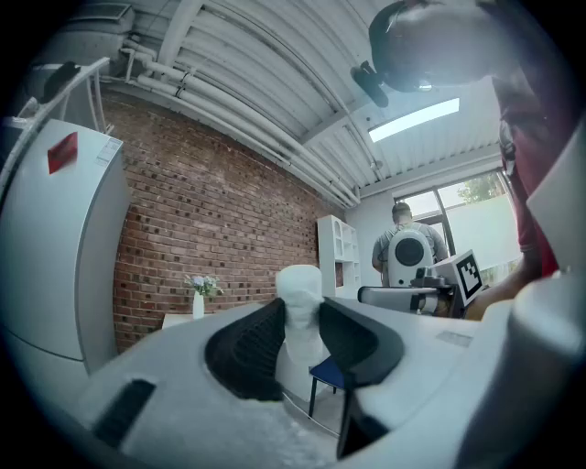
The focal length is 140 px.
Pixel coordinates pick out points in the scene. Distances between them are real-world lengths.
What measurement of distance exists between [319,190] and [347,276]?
5.391ft

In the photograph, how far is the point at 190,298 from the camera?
844 millimetres

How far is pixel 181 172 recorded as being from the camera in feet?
3.059

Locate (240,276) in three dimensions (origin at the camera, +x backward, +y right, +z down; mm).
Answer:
(-1182, -503, 390)

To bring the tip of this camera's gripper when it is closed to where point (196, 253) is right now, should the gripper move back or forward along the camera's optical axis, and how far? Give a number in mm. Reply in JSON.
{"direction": "forward", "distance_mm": 840}

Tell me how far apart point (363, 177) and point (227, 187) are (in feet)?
8.307

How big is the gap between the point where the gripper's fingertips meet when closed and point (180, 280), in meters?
1.155

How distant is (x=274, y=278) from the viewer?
1440 mm

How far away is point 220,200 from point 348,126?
186.2 cm

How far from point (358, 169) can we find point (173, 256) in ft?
9.682

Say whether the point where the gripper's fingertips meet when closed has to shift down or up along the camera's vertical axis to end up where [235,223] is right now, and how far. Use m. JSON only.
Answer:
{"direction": "up", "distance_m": 0.144}

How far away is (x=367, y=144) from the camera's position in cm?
176.9

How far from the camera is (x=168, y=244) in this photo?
80.4 centimetres

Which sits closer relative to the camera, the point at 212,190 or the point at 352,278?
the point at 212,190

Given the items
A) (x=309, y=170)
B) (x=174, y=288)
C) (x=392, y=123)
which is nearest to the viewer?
(x=174, y=288)

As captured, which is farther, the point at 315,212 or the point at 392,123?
the point at 315,212

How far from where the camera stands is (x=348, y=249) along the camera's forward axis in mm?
2209

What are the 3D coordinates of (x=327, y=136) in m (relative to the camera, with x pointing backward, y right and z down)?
(-1.572, 0.417, -1.267)

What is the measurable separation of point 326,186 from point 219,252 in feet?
6.749

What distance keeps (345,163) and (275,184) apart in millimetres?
1399

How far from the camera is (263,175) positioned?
1.600 meters

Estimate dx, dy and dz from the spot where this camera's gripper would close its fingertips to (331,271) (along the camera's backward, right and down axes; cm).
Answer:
(-167.7, 48.1, 45.9)

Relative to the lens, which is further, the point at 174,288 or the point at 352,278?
the point at 352,278

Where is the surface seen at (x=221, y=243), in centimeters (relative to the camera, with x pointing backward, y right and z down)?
(-111.4, -64.6, 8.4)

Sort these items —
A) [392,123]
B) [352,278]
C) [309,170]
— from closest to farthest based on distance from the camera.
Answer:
[392,123] < [309,170] < [352,278]

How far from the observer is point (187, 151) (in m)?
0.972

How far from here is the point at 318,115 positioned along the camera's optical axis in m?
1.443
